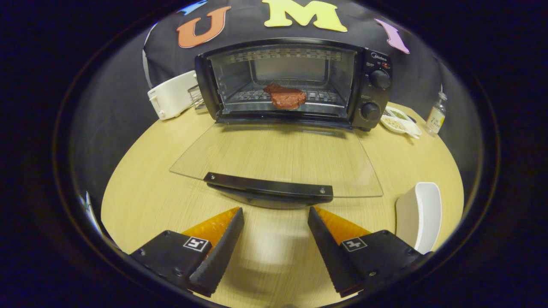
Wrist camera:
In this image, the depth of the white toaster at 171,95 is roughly 31.7 cm.
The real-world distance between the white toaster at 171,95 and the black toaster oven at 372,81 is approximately 55.8 cm.
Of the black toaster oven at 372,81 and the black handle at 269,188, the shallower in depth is the black handle.
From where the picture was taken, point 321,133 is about 25.2 cm away.
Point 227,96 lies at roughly 26.5 cm from the camera.
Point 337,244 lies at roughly 6.9 cm from the camera.
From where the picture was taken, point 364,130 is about 25.0 cm away.
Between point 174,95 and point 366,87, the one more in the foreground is point 366,87.
